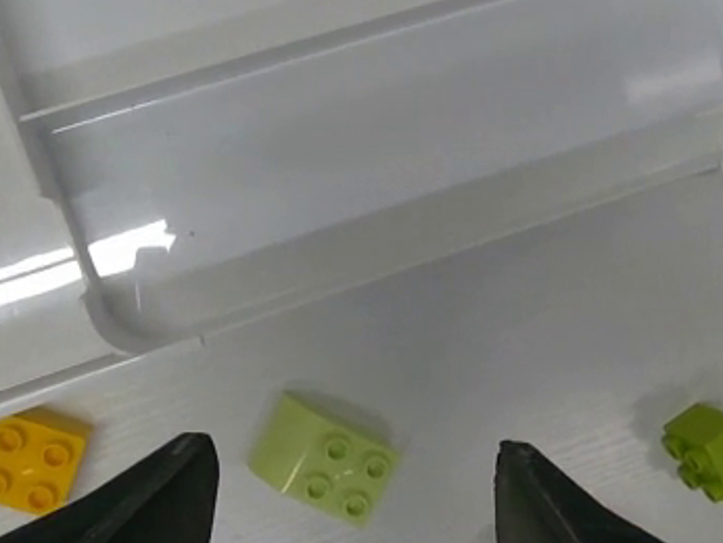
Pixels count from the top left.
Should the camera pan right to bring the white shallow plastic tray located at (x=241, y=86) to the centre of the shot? no
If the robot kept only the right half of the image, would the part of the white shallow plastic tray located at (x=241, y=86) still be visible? no
